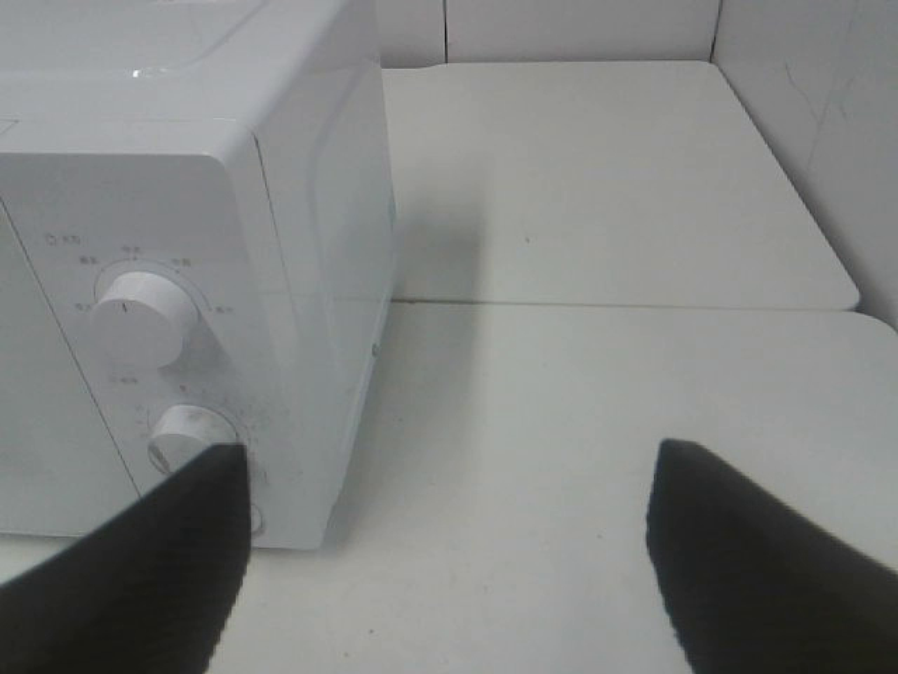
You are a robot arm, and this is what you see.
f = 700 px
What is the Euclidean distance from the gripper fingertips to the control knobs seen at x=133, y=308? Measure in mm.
Approximately 200 millimeters.

